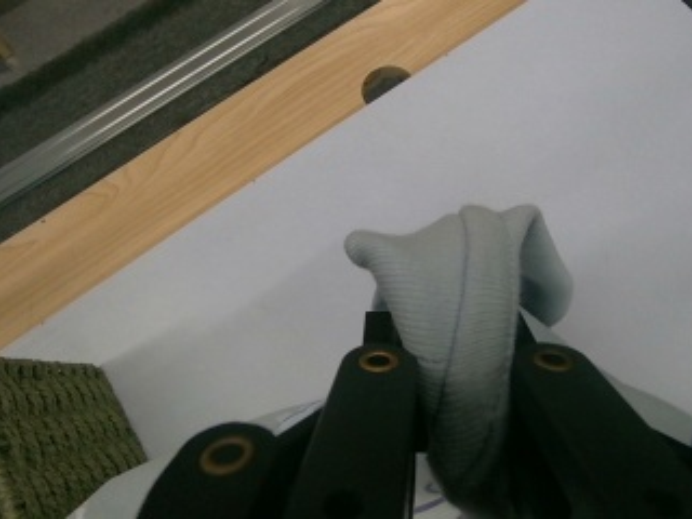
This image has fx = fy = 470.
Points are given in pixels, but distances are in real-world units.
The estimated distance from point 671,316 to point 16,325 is 51.6 centimetres.
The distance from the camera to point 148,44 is 128.6 centimetres.
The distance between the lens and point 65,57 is 130.8 centimetres.
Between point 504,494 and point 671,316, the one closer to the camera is point 504,494.
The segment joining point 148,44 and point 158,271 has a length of 113.4 centimetres.
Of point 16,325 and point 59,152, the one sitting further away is point 59,152.
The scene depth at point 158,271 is 38.6 centimetres.
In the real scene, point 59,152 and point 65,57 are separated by 27.6 centimetres, point to point.
